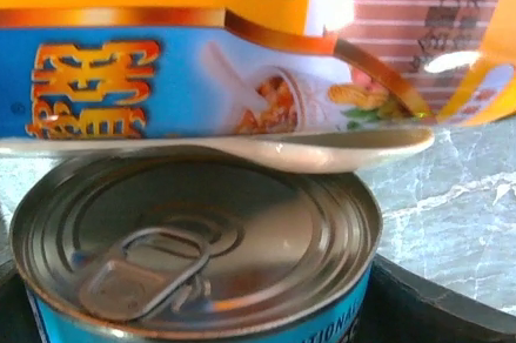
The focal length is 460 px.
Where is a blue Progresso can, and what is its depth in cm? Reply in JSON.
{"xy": [196, 281], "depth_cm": 8.6}
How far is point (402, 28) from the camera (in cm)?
7.2
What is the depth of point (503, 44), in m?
0.074
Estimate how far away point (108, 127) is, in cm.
8.3
